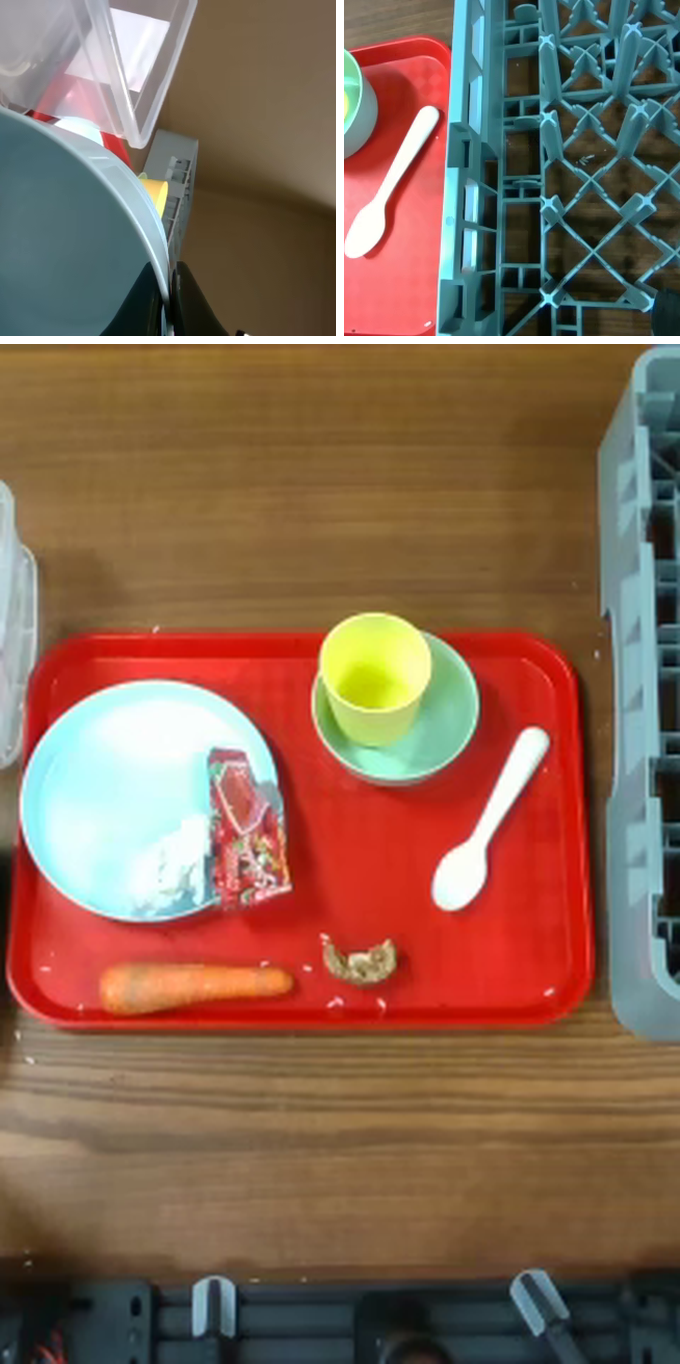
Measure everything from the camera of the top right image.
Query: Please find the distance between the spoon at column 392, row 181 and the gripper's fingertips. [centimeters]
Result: 24.0 cm away.
